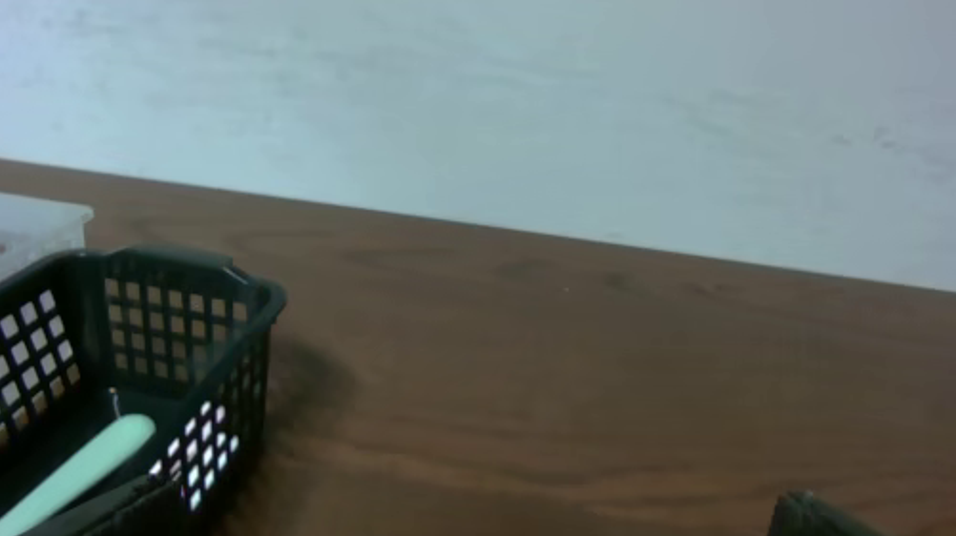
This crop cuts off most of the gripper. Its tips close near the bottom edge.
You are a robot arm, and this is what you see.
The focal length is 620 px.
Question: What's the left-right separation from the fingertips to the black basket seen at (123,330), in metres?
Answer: Left 0.194 m

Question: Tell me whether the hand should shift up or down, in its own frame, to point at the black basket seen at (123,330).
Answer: Down

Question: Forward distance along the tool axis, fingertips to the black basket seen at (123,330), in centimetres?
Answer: Roughly 23.1 cm

